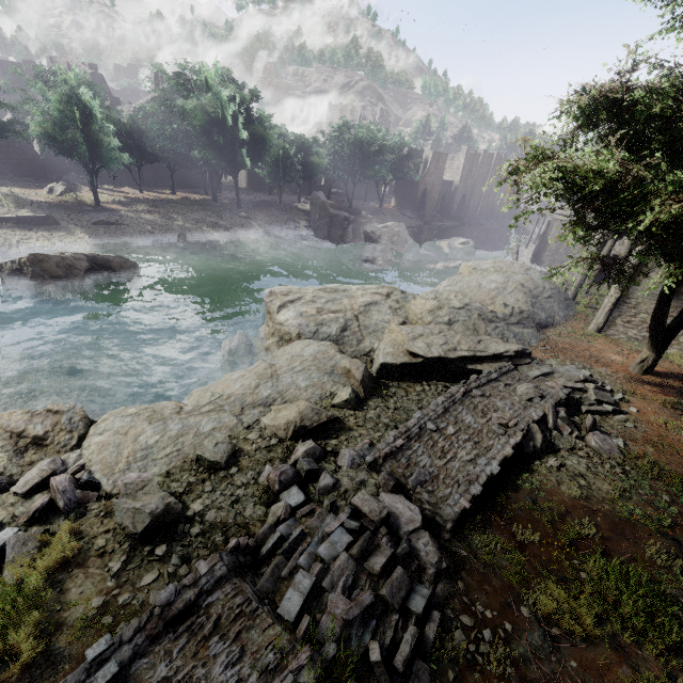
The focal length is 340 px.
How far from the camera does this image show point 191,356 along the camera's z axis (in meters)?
15.6

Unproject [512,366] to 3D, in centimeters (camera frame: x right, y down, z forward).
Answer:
(567, 83, 1130)

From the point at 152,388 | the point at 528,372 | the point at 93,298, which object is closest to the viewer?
the point at 528,372

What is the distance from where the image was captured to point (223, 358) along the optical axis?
564 inches

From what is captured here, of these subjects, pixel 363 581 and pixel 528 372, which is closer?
pixel 363 581

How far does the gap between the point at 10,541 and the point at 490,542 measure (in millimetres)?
7810

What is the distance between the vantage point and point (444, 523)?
6117 mm

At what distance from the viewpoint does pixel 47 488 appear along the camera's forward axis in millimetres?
6699

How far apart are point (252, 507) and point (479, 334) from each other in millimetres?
11168

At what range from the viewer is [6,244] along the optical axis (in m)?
20.4

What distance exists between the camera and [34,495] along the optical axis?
21.1 feet

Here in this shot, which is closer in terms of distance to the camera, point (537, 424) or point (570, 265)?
point (537, 424)

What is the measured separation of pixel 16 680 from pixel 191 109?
38.6m

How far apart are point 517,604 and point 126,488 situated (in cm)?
659

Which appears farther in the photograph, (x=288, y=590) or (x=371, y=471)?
(x=371, y=471)

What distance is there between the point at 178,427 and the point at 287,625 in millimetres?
5252

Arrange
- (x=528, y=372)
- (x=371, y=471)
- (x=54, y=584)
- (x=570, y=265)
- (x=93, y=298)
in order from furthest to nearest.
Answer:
1. (x=93, y=298)
2. (x=528, y=372)
3. (x=570, y=265)
4. (x=371, y=471)
5. (x=54, y=584)

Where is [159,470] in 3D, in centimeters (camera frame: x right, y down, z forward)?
(-381, 269, 715)

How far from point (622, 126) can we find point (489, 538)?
1153 centimetres

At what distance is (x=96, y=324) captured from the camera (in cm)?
1600

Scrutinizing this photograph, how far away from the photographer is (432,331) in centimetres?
1293

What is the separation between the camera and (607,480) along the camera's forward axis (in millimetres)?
7297

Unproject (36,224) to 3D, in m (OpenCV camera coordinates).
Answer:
(-20.58, -7.89, 23.06)
